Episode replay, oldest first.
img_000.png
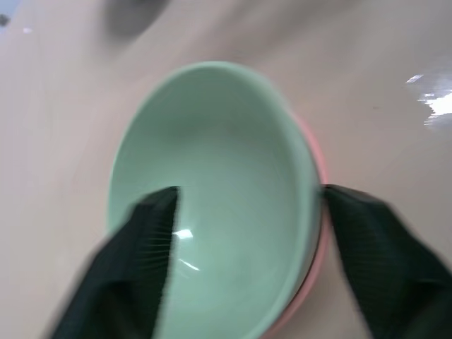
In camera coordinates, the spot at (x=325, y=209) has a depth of 0.09 meters.
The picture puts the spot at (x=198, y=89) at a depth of 0.13 meters.
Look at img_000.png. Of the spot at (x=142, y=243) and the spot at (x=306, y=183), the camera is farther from the spot at (x=306, y=183).
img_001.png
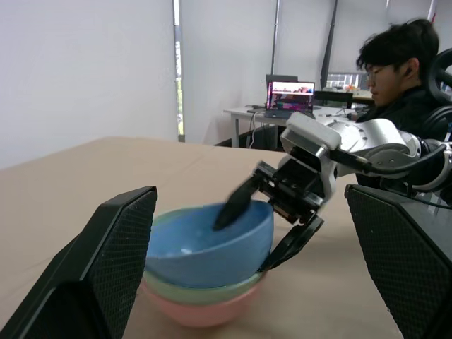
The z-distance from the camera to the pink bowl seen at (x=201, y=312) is 0.22 meters.
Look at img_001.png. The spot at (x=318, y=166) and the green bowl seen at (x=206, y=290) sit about 0.14 meters from each other.
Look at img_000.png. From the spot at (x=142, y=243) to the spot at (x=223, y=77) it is 0.08 meters.
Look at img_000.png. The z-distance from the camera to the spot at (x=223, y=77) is 0.12 meters.
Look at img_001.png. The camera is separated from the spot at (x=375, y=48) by 0.92 meters.
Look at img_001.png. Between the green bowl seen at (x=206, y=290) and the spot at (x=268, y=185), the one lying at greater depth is the spot at (x=268, y=185).
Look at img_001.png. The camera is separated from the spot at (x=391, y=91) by 0.92 meters.
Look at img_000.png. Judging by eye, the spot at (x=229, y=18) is 0.25 meters from the camera.
